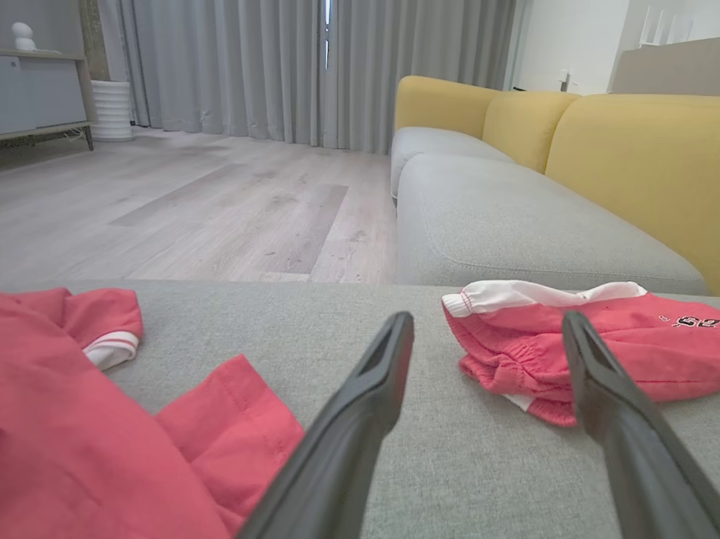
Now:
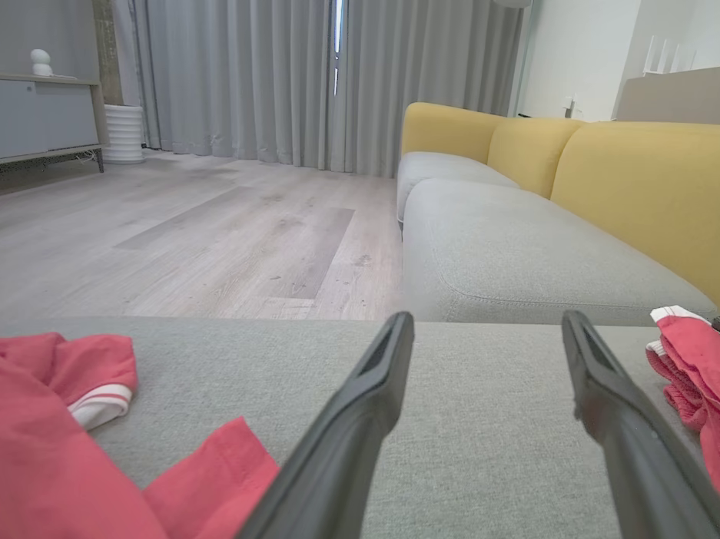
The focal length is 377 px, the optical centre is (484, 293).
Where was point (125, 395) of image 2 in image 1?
[133, 341]
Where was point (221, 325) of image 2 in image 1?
[220, 285]
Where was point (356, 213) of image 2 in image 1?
[350, 189]
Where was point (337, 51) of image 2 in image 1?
[328, 23]
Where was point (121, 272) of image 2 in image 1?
[117, 249]
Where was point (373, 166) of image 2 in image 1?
[367, 142]
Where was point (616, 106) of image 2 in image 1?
[612, 78]
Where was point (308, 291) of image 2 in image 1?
[303, 266]
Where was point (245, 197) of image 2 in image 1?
[237, 174]
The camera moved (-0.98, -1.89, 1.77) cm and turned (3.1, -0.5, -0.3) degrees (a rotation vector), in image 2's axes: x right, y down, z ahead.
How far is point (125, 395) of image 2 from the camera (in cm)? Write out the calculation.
Match in image 1: (133, 341)
Lens distortion: too large to triangulate
Depth by eye: about 21.6 cm
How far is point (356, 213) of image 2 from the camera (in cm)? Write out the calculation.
Match in image 1: (350, 189)
Lens distortion: small
With the camera's turn undone = (350, 189) rotated by (-3.1, 0.5, 0.3) degrees = (356, 210)
Shift in y = 210 - 213 = -3 px, too small to triangulate
Depth by eye: about 213.2 cm
